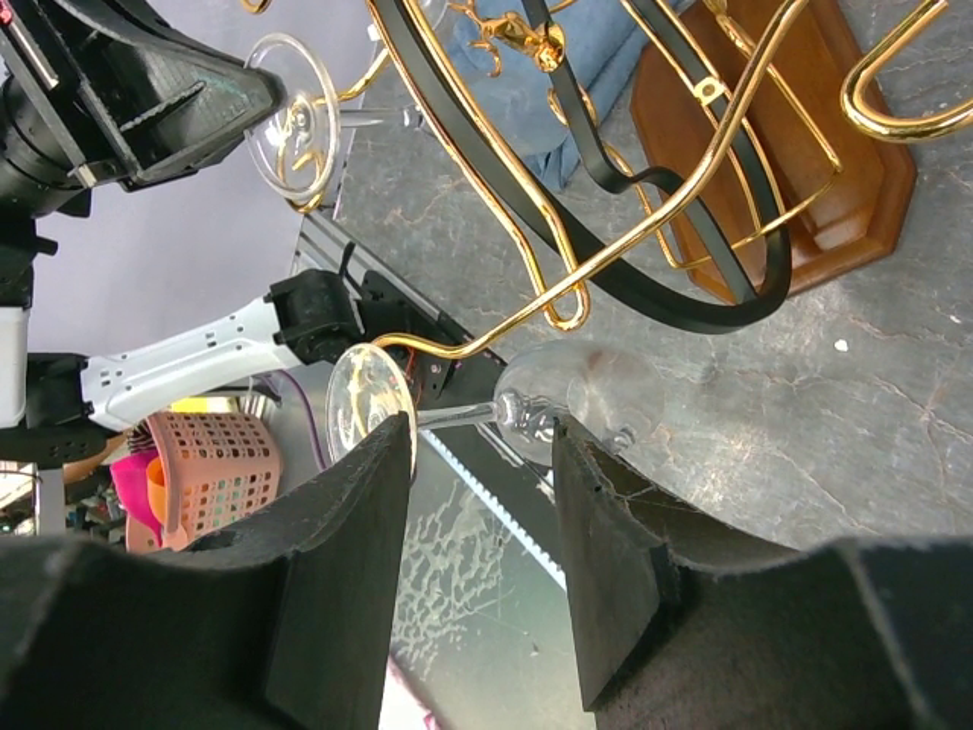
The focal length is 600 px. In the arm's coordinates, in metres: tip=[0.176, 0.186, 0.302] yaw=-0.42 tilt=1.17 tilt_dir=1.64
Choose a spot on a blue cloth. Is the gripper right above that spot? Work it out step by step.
Blue cloth: pixel (605, 41)
Spot straight below the gripper: (850, 414)
Offset right in the picture: about -0.143 m
Offset up in the picture: about 0.276 m
Picture right, in the arm's axes = (cos(yaw), sin(yaw)) = (cos(-0.42), sin(-0.42)) = (0.913, -0.408)
Picture up, in the arm's axes = (-sin(yaw), cos(yaw)) = (0.408, 0.913)
Move = offset right * picture right + offset up * picture up = -0.143 * (0.913, -0.408) + 0.276 * (0.408, 0.913) = (-0.018, 0.310) m
Target = tip + move = (0.176, 0.186) + (-0.018, 0.310) = (0.158, 0.496) m
Distance to move = sqrt((-0.018)^2 + 0.310^2) = 0.311 m
Lined up (within 0.02 m)? 0.311 >= 0.02, so no
